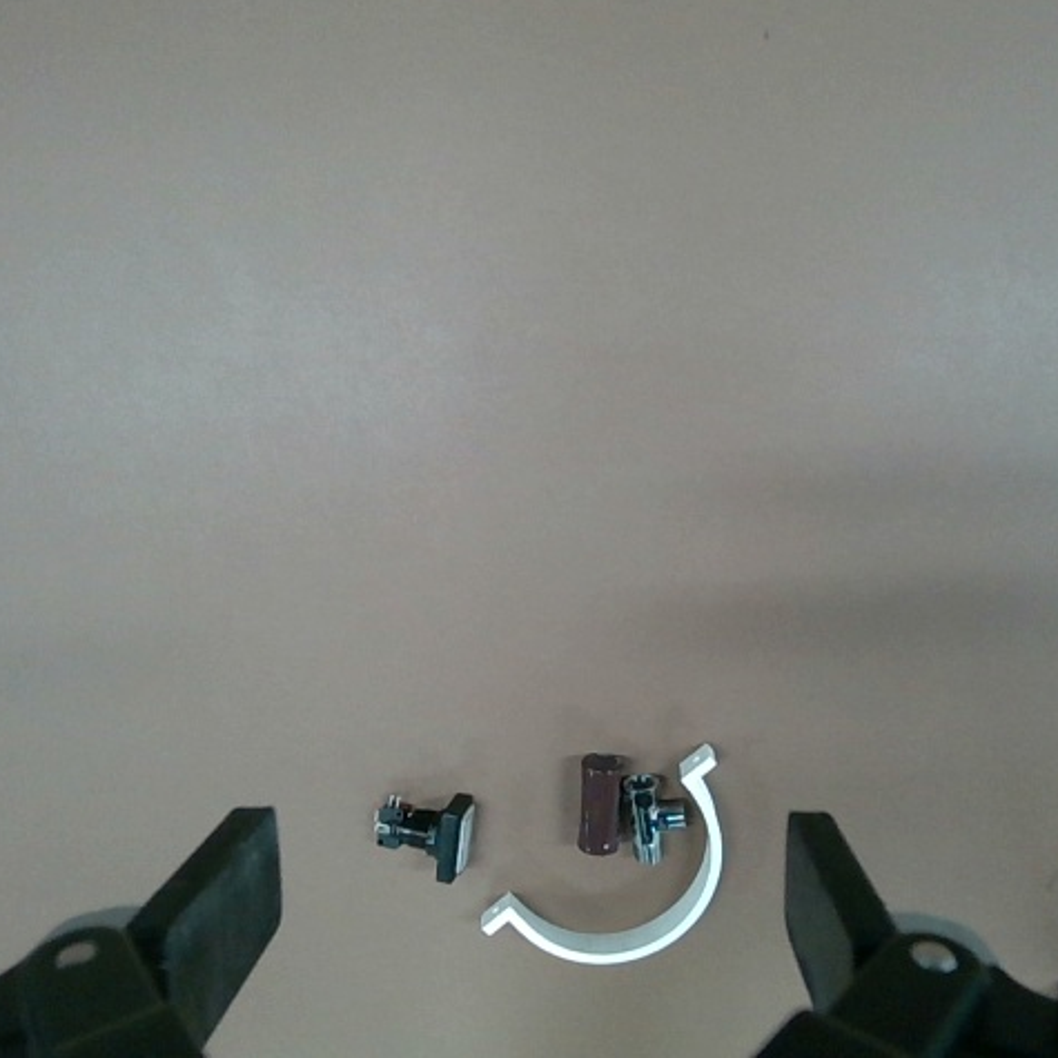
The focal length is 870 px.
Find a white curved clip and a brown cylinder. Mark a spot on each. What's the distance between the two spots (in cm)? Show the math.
White curved clip: pixel (591, 947), depth ≈ 59.8 cm
Brown cylinder: pixel (602, 769), depth ≈ 57.2 cm
Offset across the image ≈ 13.2 cm
Depth offset = 59.8 - 57.2 = 2.6 cm
Total distance = sqrt(offset across the image^2 + depth offset^2) = sqrt(13.2^2 + 2.6^2) = 13.5 cm
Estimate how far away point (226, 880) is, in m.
0.128
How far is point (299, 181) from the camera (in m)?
0.538
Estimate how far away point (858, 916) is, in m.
0.116
